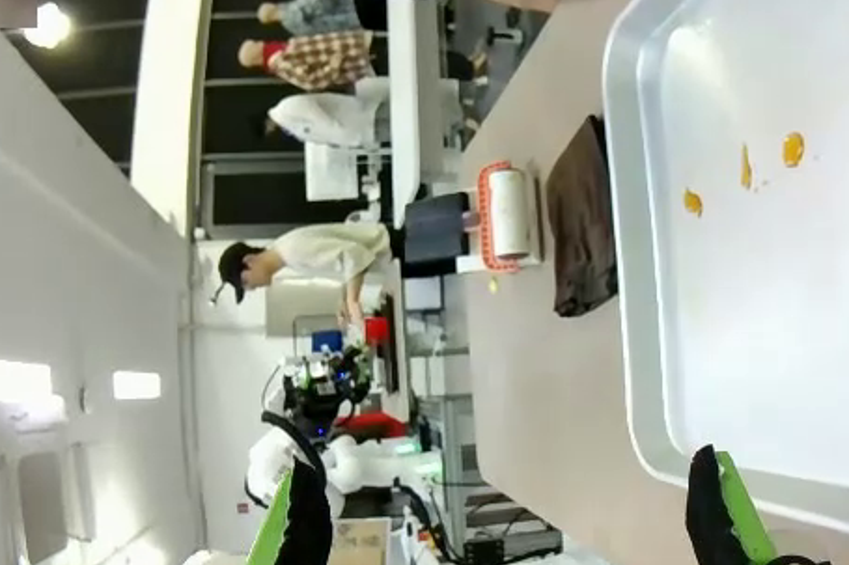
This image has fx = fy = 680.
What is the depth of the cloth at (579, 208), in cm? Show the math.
True size ≈ 17.9 cm
Edges: (573, 138), (588, 311)
Size in the image = sqrt((588 - 573)^2 + (311 - 138)^2) = 174 px
Depth = focal length * true size / size in the image = 680 * 17.9 / 174 = 70.0 cm
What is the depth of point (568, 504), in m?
0.755
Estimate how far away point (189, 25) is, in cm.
539.1
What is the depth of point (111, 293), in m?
3.843
